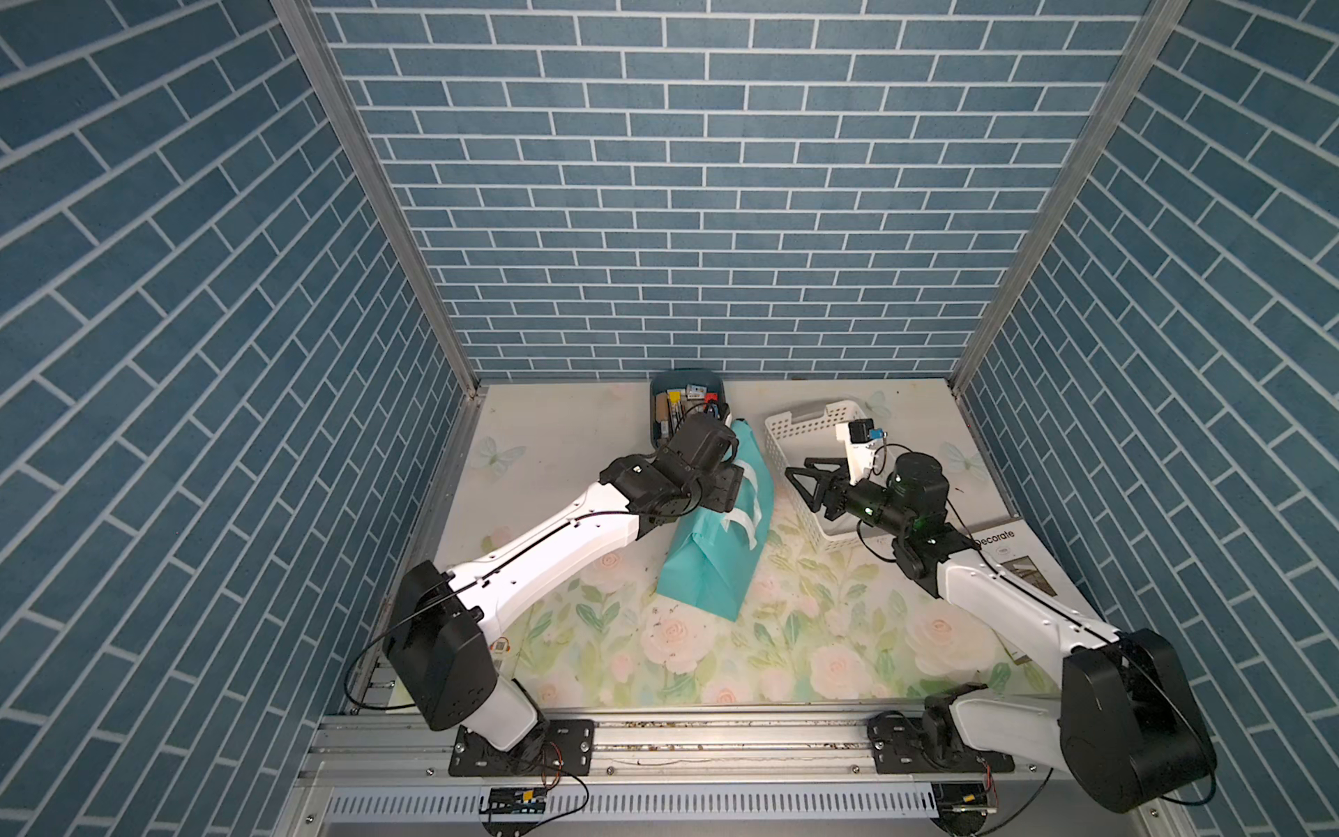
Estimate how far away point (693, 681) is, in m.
0.815
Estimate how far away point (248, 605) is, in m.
0.646
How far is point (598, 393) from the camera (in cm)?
123.7
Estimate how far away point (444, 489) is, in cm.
106.7
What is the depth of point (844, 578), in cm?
92.9
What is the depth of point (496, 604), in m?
0.436
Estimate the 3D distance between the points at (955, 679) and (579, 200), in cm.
104.2
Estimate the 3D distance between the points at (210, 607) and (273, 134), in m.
0.606
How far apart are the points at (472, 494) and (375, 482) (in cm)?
18.3
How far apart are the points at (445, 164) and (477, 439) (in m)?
0.544
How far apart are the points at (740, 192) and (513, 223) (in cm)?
42.6
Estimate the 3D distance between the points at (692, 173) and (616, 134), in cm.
14.0
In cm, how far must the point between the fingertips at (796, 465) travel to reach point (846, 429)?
11.6
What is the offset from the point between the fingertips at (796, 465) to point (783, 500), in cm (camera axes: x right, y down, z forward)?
1.6, 8.6, 21.1
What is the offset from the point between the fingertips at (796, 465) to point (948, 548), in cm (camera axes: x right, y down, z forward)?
15.1, 8.8, -18.7
